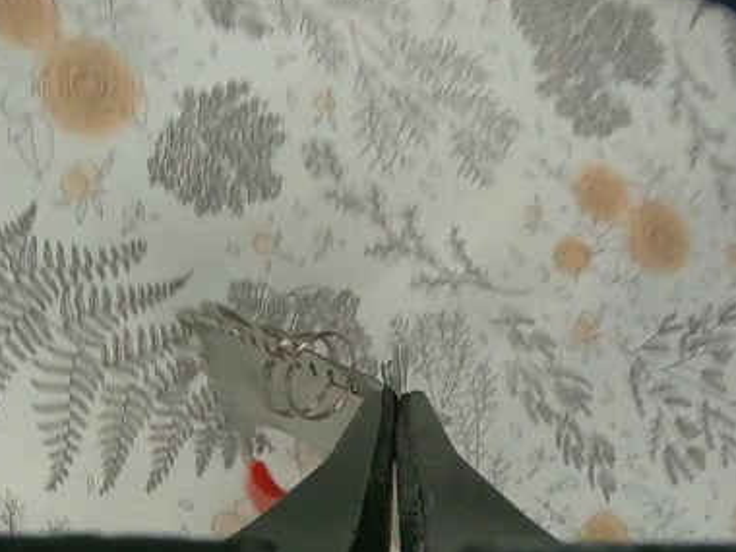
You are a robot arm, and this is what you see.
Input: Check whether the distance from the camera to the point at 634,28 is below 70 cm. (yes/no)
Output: yes
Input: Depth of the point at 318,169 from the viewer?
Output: roughly 35.0 cm
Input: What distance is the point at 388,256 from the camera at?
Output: roughly 35.4 cm
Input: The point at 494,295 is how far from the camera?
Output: roughly 36.7 cm
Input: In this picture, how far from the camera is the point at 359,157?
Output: roughly 35.7 cm
